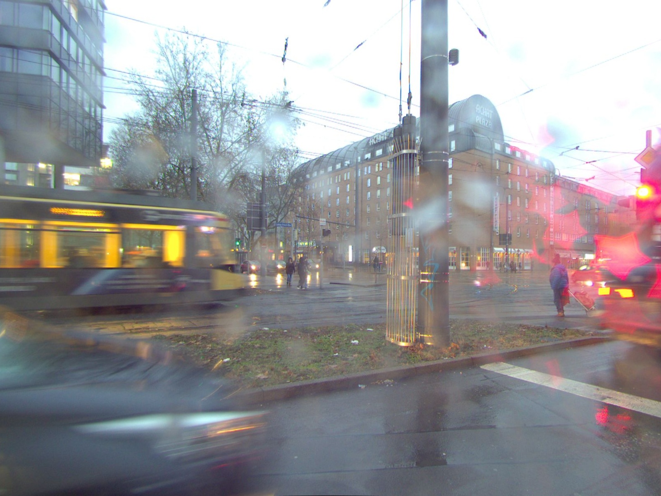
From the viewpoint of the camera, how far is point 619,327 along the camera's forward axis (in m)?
5.80

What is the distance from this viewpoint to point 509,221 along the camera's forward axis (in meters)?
74.3

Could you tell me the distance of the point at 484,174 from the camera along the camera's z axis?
227ft

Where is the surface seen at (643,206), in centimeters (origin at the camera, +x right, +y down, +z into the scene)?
(489, -62, 634)

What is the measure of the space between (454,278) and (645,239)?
3126mm

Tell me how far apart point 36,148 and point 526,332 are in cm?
4019

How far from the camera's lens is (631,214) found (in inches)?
253

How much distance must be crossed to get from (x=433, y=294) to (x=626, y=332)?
2725 millimetres

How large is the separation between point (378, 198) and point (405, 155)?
2.38ft

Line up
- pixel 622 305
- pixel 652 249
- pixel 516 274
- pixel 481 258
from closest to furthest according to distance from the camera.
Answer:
pixel 622 305, pixel 652 249, pixel 516 274, pixel 481 258

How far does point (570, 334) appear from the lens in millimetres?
6217

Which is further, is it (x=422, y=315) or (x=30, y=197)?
(x=30, y=197)

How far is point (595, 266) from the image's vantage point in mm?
6215

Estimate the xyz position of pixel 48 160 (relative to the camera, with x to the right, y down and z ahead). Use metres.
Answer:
(-26.96, -7.97, 39.05)

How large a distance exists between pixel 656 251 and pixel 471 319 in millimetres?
4210

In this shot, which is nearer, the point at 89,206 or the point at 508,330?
the point at 508,330

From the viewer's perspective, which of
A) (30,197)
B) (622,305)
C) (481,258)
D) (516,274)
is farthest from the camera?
(481,258)

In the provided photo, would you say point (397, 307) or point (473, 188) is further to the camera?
point (473, 188)

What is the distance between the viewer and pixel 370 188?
6342 mm

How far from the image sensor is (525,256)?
3115 inches

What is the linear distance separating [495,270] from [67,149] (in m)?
59.2

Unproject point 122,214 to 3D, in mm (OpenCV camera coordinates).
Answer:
(-5782, -905, 11369)

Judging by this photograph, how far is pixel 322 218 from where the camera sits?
21339 millimetres
